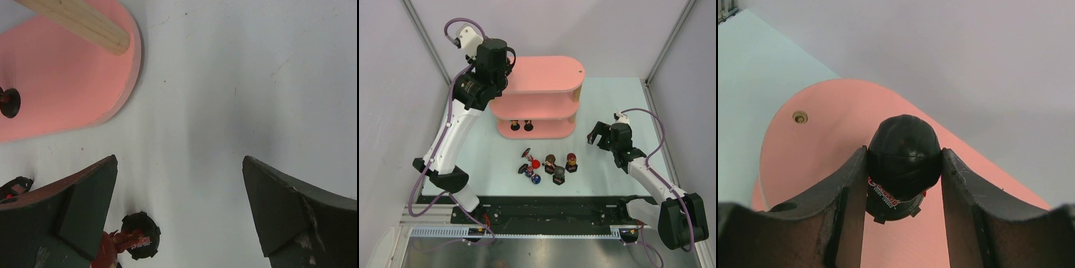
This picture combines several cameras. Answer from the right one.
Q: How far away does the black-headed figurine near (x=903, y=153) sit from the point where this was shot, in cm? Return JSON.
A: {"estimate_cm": 14.1}
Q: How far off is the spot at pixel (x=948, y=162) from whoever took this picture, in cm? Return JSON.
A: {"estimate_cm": 12.0}
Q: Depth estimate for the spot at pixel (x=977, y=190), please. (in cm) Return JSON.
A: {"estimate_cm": 8.9}
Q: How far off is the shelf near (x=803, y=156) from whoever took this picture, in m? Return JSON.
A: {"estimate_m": 0.236}
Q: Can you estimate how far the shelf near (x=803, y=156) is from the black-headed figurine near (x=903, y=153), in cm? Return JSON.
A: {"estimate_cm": 12.6}
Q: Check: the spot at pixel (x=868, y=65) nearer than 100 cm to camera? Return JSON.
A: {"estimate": true}
